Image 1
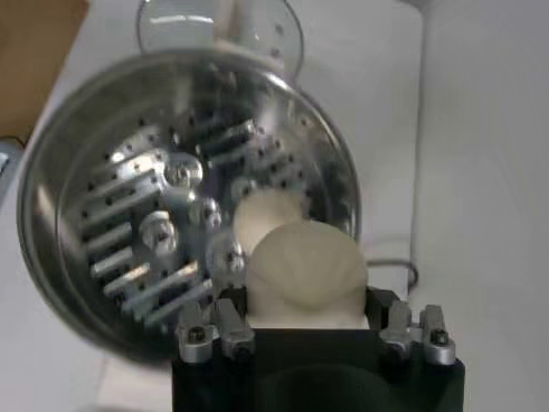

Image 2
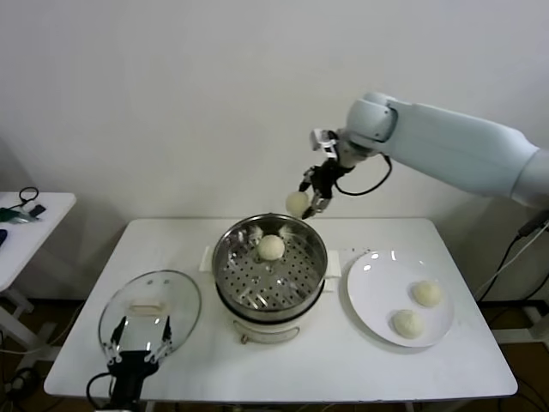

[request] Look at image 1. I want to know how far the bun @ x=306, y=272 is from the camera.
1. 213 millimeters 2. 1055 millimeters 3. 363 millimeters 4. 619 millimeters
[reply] 1
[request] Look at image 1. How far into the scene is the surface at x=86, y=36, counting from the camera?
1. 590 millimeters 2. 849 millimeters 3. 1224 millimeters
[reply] 1
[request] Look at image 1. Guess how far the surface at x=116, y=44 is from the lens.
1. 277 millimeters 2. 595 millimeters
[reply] 2
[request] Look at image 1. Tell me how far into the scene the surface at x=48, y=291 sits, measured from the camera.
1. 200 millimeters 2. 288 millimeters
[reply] 2
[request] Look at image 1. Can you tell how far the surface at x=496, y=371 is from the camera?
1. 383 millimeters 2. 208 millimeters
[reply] 1
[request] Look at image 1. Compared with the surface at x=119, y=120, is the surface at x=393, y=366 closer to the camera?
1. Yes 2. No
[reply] 1
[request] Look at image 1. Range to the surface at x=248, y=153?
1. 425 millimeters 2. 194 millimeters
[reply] 1
